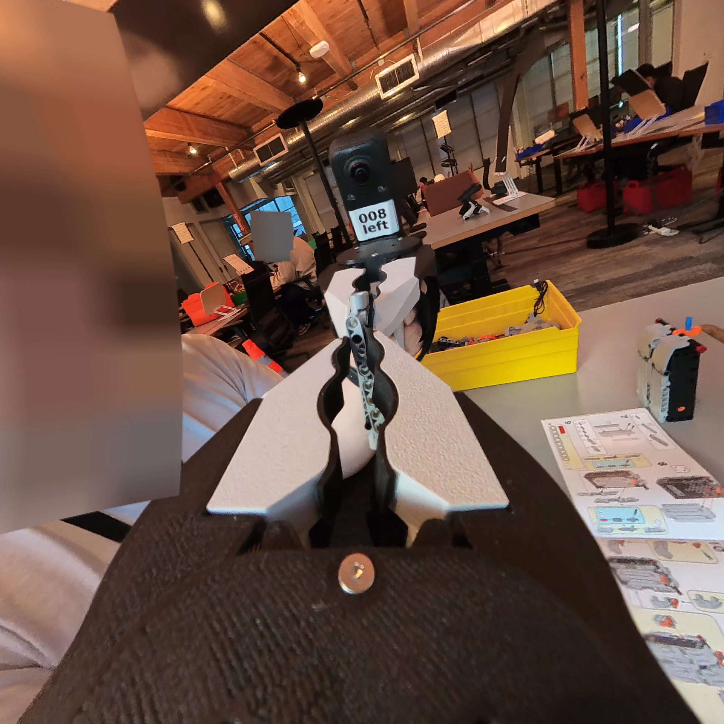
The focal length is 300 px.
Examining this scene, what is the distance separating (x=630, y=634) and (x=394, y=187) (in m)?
0.271

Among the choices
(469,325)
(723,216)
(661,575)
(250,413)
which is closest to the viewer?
(250,413)

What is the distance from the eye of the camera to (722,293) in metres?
0.551

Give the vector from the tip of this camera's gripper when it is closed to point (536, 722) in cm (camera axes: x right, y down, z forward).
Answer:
(2.3, 5.7, -11.6)

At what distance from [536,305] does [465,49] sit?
662.1 cm

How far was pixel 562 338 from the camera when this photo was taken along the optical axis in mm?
487

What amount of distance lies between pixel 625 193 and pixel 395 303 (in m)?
4.229

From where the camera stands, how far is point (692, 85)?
9.592ft

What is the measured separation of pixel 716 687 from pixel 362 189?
1.442 feet

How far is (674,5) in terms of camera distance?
4430 millimetres

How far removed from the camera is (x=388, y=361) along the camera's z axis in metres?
0.111

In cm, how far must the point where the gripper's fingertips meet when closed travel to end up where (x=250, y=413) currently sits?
7.7

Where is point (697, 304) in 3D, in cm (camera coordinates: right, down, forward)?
(61.1, -10.5, 55.2)

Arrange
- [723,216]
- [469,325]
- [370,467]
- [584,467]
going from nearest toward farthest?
[584,467], [370,467], [469,325], [723,216]

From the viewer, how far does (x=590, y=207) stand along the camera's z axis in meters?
3.661

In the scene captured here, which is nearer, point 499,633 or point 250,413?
point 499,633

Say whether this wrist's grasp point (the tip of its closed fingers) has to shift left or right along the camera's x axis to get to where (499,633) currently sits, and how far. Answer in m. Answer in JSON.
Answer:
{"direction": "right", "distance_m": 0.021}

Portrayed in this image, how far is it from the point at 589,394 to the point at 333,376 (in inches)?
20.33

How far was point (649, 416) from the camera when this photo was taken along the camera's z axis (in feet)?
1.318

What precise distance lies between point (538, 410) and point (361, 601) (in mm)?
520

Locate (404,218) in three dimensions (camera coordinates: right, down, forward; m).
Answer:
(0.400, -1.349, 2.863)

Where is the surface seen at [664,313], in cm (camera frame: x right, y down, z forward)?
(56.3, -9.0, 56.6)

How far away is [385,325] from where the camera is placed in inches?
6.50

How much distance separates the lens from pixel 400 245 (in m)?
0.250

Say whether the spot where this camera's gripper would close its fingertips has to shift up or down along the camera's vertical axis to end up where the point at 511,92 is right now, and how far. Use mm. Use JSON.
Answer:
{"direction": "up", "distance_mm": 1439}

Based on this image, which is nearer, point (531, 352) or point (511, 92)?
point (531, 352)

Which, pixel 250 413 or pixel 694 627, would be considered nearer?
pixel 250 413
